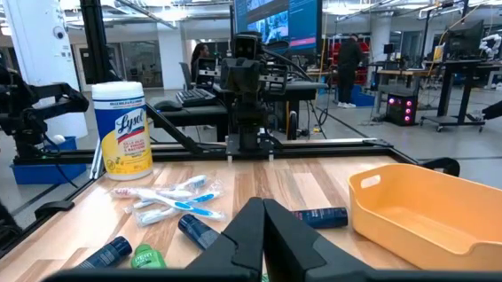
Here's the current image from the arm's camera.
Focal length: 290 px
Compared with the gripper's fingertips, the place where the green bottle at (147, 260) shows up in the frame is lower.
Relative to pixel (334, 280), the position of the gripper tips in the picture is higher.
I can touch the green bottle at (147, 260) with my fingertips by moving 12 centimeters to the left, 18 centimeters down and 19 centimeters forward.
